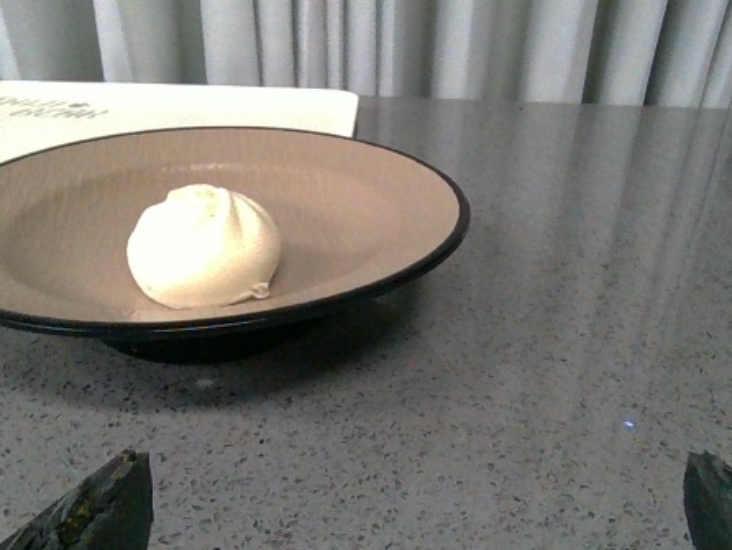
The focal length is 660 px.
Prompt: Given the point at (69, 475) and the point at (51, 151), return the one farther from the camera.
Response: That would be the point at (51, 151).

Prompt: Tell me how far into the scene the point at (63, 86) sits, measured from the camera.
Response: About 0.697 metres.

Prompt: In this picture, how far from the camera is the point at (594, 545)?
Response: It's about 0.175 metres away.

